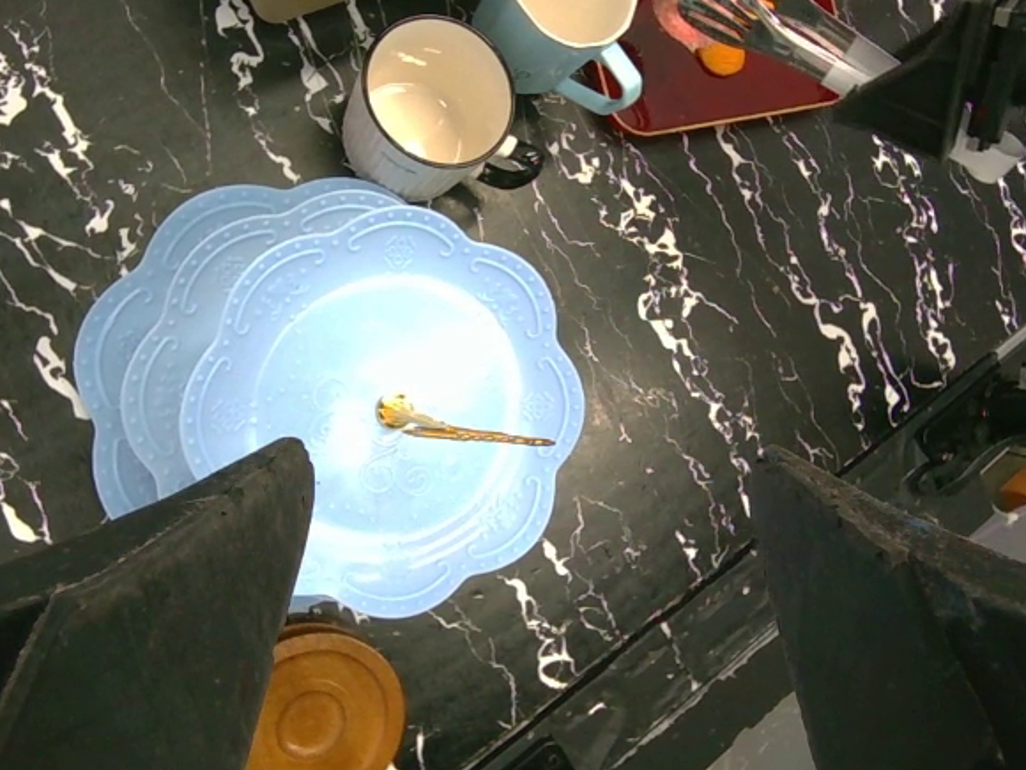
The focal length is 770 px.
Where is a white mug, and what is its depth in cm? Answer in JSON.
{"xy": [430, 107], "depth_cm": 42.8}
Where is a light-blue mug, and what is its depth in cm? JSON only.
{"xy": [556, 7], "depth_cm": 44.5}
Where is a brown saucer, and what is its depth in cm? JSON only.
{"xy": [331, 724], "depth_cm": 45.3}
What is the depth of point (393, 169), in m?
0.449
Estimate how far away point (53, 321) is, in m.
0.434
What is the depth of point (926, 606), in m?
0.081
